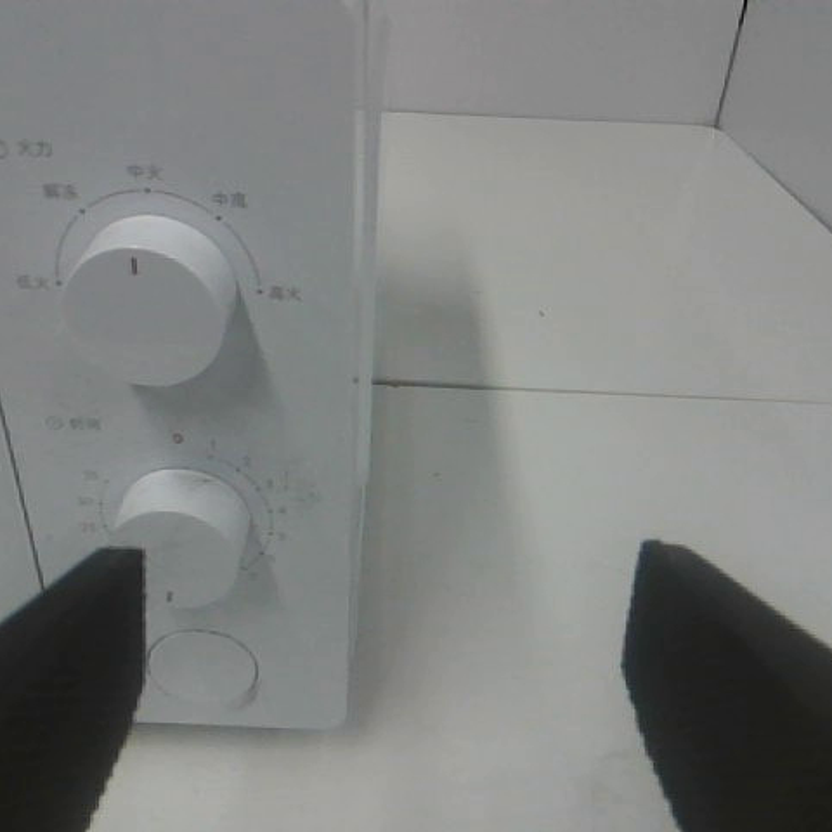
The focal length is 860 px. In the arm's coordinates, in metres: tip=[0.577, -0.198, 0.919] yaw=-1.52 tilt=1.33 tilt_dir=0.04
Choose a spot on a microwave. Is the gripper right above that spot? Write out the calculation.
Microwave: pixel (103, 203)
Going straight down, the gripper lands: below the picture
Gap right in the picture ≈ -0.065 m
Gap up in the picture ≈ 0.108 m
Picture right, in the arm's axes = (cos(yaw), sin(yaw)) = (cos(-1.52), sin(-1.52)) = (0.051, -0.999)
Picture up, in the arm's axes = (-sin(yaw), cos(yaw)) = (0.999, 0.051)
Move = gap right · picture right + gap up · picture up = -0.065 · (0.051, -0.999) + 0.108 · (0.999, 0.051) = (0.105, 0.070) m
Goal = tip + move = (0.577, -0.198) + (0.105, 0.070) = (0.682, -0.128) m
Length of the move = √(0.105² + 0.070²) = 0.126 m
Lined up (within 0.02 m)? 0.126 ≥ 0.02, so no
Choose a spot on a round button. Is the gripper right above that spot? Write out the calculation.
Round button: pixel (149, 293)
Going straight down, the gripper lands: below the picture
Gap right in the picture ≈ -0.051 m
Gap up in the picture ≈ 0.091 m
Picture right, in the arm's axes = (cos(yaw), sin(yaw)) = (cos(-1.52), sin(-1.52)) = (0.051, -0.999)
Picture up, in the arm's axes = (-sin(yaw), cos(yaw)) = (0.999, 0.051)
Move = gap right · picture right + gap up · picture up = -0.051 · (0.051, -0.999) + 0.091 · (0.999, 0.051) = (0.088, 0.056) m
Goal = tip + move = (0.577, -0.198) + (0.088, 0.056) = (0.665, -0.142) m
Length of the move = √(0.088² + 0.056²) = 0.104 m
Lined up (within 0.02 m)? 0.104 ≥ 0.02, so no
